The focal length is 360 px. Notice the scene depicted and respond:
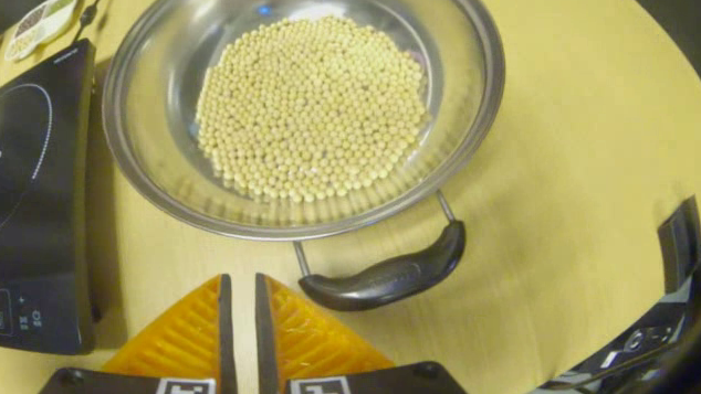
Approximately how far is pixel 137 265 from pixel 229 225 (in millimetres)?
123

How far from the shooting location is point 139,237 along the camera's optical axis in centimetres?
24.3

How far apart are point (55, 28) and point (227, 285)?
0.539 meters

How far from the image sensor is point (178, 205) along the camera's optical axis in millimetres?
184

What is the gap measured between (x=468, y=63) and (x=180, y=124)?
0.223 metres

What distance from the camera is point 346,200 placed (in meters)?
0.229

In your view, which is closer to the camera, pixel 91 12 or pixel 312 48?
pixel 312 48

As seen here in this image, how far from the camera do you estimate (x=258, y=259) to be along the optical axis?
0.238 meters

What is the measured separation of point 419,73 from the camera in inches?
10.31

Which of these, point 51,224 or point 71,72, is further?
point 71,72

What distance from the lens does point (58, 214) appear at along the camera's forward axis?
19.3 cm

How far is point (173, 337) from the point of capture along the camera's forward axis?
0.317 feet

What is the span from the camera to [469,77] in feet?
0.715

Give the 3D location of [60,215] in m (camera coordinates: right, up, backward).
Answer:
(-0.204, -0.025, -0.193)

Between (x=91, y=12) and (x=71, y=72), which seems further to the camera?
(x=91, y=12)

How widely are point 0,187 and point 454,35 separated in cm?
40.7

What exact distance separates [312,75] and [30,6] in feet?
2.115

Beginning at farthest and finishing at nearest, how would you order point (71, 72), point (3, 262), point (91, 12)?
point (91, 12) > point (71, 72) > point (3, 262)

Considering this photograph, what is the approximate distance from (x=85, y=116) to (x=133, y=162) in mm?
110

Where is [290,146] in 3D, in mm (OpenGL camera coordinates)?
(-44, 42, -254)

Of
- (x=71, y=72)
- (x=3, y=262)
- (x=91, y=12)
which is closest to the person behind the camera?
(x=3, y=262)

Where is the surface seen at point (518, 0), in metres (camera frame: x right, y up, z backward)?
(0.199, 0.212, -0.294)

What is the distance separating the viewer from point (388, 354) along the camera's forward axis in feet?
0.697
